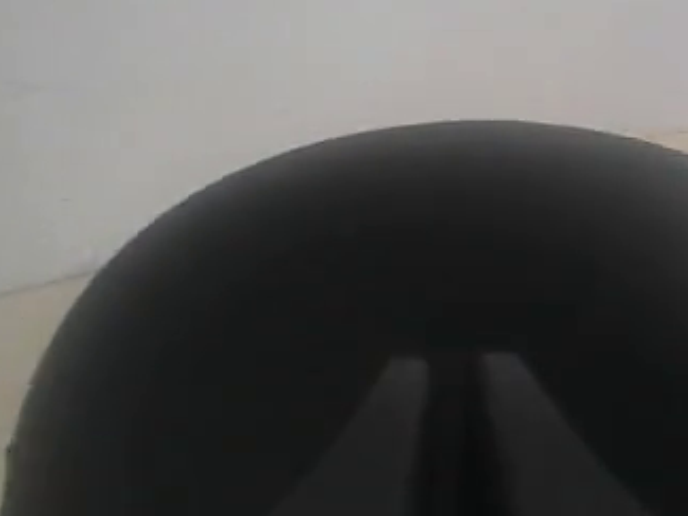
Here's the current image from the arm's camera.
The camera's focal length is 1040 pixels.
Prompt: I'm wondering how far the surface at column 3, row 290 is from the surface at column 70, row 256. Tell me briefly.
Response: Straight line: 4.6 centimetres.

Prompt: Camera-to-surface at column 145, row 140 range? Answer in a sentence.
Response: It's about 66.9 centimetres away.

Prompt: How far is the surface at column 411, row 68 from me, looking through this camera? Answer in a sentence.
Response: It's 71.1 centimetres away.

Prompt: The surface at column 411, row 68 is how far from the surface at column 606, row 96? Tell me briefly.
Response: roughly 19.2 centimetres

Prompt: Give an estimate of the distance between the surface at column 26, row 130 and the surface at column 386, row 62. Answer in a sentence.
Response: I'd say 22.9 centimetres.

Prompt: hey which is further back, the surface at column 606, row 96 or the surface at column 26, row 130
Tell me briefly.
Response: The surface at column 606, row 96, I'd say.

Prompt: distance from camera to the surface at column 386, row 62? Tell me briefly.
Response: 69.7 centimetres from the camera.

